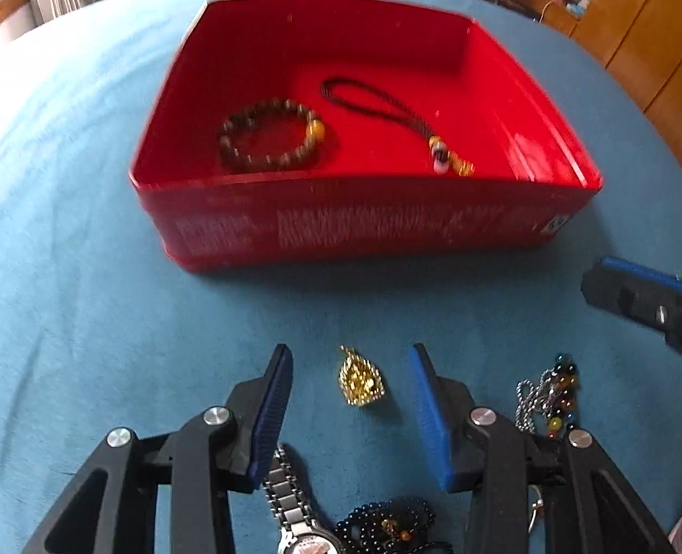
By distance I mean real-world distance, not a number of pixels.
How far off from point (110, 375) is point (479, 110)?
0.349m

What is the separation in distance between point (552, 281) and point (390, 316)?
12.3 centimetres

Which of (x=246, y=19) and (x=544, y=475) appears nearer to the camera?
(x=544, y=475)

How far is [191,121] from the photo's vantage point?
0.188m

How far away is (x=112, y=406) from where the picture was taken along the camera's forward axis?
13.1cm

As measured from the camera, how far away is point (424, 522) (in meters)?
0.125

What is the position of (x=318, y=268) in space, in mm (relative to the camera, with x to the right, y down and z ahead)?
(-12, -5, 179)

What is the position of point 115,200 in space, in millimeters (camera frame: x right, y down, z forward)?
(-147, -49, 178)

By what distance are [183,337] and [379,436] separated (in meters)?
0.107

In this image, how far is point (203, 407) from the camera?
0.462 ft

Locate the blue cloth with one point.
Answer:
(48,297)

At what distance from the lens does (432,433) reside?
0.264ft

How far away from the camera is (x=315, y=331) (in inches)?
6.48

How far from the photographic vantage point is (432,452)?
7.7cm

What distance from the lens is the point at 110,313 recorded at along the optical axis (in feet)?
0.492

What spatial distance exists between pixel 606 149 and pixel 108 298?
0.513 m

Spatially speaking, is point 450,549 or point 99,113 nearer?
point 450,549

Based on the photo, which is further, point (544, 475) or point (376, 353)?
point (376, 353)
